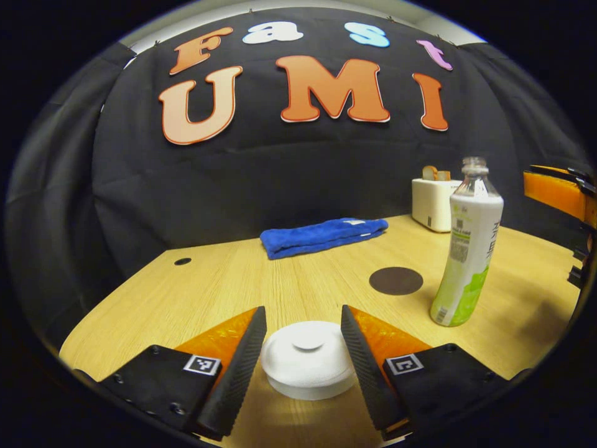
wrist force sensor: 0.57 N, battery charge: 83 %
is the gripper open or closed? it's open, with a clear gap between the two fingers.
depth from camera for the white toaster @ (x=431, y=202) about 18.1 in
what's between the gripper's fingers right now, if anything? there's a round white lid-like object with a raised knob in the middle between the fingers.
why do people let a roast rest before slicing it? resting helps the meat hold on to its juices when you cut it.
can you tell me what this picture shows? a gripper over a light wooden table with a round white lid-like object, a bottle with a white and green label, a folded blue towel and a white toaster, in front of a black curtain with letters spelling fast umi.
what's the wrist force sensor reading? the wrist force sensor reads 0.57 N.
